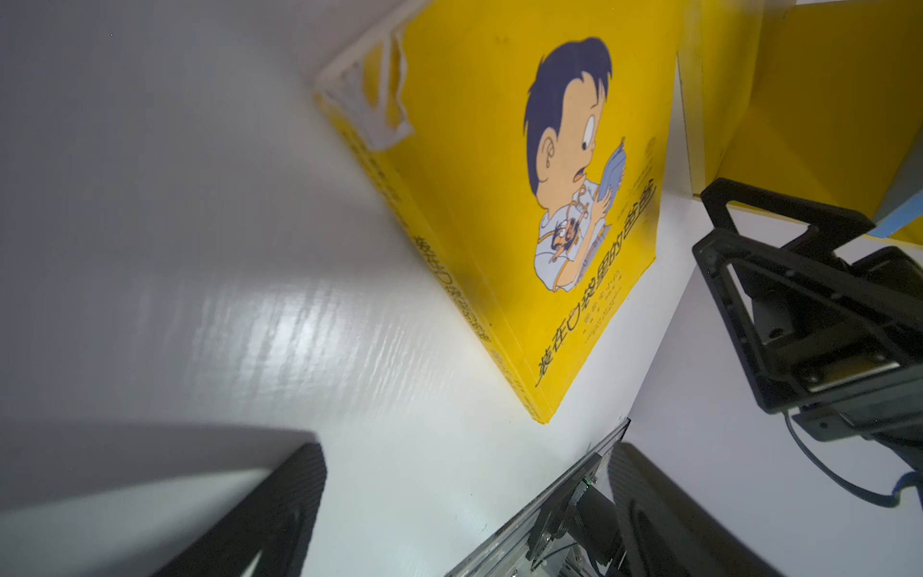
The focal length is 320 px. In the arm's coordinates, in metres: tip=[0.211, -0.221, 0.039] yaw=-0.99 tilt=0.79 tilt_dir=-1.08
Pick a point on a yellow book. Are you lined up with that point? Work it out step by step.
Yellow book: at (498, 109)
Where the gripper would land if lowered straight down: (403, 398)
Error right in the picture ≈ 0.034 m
Error up in the picture ≈ 0.084 m
Picture right, in the arm's axes = (cos(yaw), sin(yaw)) = (cos(-0.99), sin(-0.99)) = (0.549, -0.836)
Picture up, in the arm's axes = (-sin(yaw), cos(yaw)) = (0.836, 0.549)
Move = error right * picture right + error up * picture up = 0.034 * (0.549, -0.836) + 0.084 * (0.836, 0.549) = (0.089, 0.018) m
Goal = tip + move = (0.211, -0.221) + (0.089, 0.018) = (0.300, -0.203) m
Length of the move = sqrt(0.089^2 + 0.018^2) = 0.091 m
Lined up (within 0.02 m)? 0.091 >= 0.02, so no
